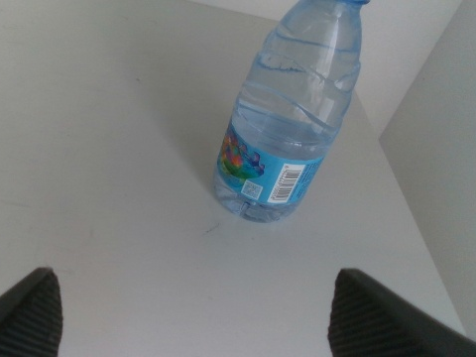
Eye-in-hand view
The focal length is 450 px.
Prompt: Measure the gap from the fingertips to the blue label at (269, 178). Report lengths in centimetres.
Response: About 16.5cm.

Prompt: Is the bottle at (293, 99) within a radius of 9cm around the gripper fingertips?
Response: Nope

